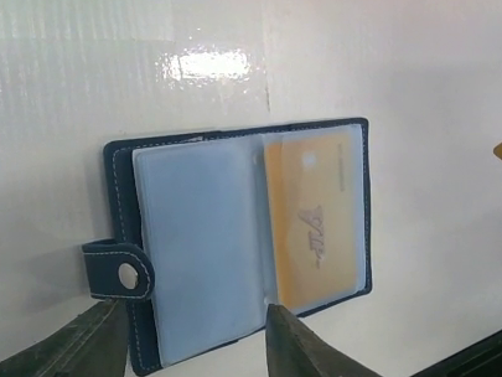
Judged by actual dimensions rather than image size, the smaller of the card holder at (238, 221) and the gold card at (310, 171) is the gold card.
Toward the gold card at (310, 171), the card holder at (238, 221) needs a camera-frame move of 38 mm right, 27 mm up and 19 mm forward.
